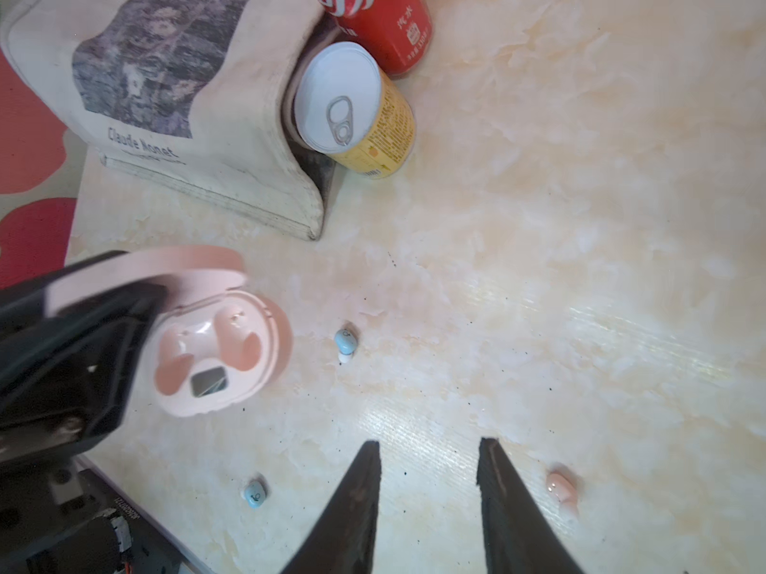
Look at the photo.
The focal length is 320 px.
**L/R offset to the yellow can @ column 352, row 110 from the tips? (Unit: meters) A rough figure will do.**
0.06 m left.

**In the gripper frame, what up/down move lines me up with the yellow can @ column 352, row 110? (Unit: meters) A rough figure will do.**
0.08 m up.

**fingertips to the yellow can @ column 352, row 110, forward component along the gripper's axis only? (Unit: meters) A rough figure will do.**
0.19 m.

